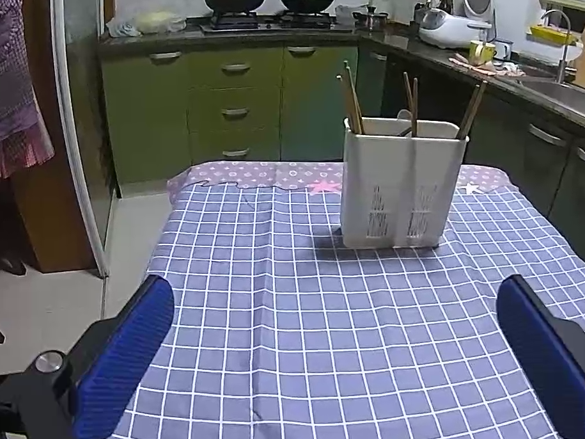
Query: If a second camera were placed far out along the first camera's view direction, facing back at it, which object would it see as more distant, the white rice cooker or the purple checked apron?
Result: The purple checked apron
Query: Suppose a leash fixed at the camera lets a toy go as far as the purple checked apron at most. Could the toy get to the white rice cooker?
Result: No
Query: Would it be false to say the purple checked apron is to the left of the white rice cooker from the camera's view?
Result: No
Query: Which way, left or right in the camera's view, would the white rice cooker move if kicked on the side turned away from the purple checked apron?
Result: Left
